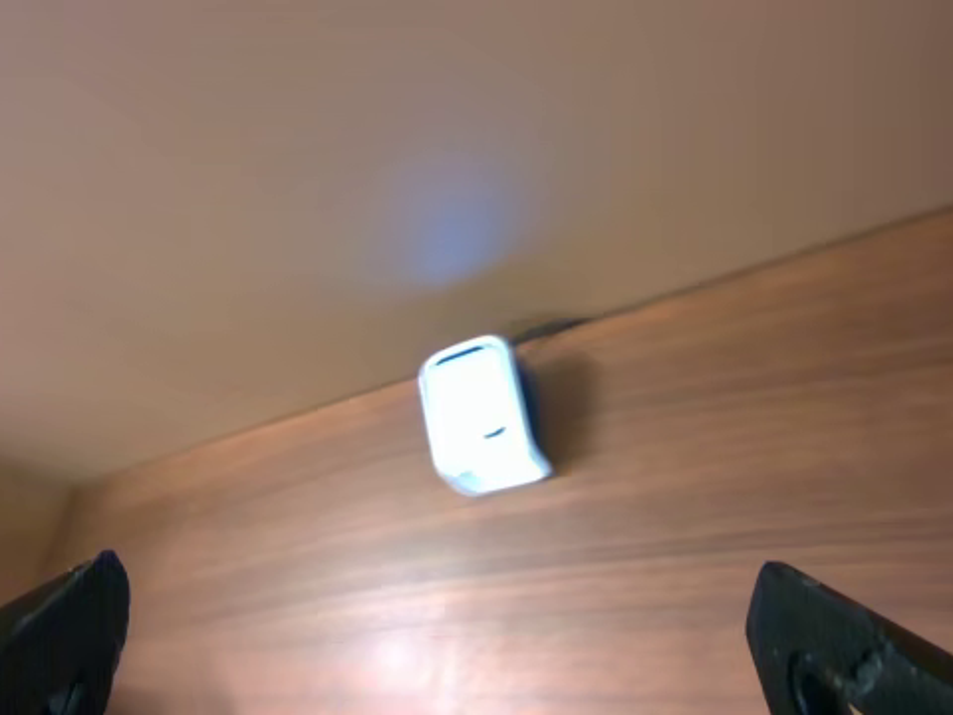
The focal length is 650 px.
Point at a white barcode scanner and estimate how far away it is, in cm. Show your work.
Location: (487, 455)
Endpoints: (453, 347), (499, 488)
Apparent size = √((499 - 453)² + (488 - 347)²) = 148 px
Actual size ≈ 13.7 cm
Depth = focal length · actual size / apparent size = 650 · 13.7 / 148 = 60.2 cm
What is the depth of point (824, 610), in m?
0.077
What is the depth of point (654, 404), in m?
0.561
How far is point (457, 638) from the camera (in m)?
0.563
